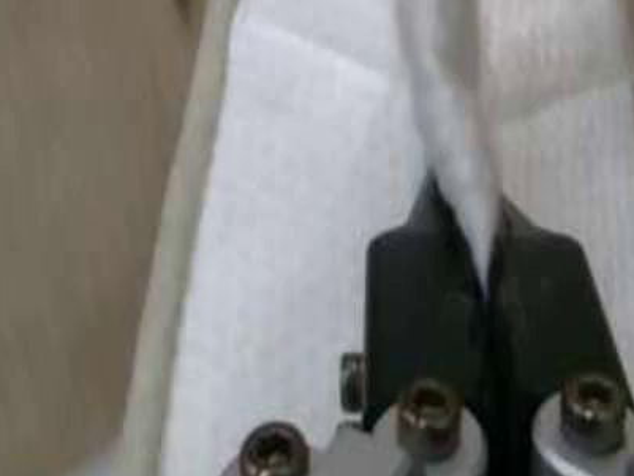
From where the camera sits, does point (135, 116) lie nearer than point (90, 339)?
no
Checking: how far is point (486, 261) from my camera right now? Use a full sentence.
The depth at point (486, 261) is 11.6 centimeters.
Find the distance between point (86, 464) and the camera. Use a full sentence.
The estimated depth of point (86, 464) from the camera is 30.1 centimeters.
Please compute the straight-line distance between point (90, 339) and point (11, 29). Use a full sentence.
Point (11, 29) lies at a distance from point (90, 339) of about 16.6 centimeters.
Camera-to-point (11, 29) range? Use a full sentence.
The estimated depth of point (11, 29) from the camera is 42.3 centimeters.
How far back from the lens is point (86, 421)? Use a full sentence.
From the lens, point (86, 421) is about 31.0 centimeters away.
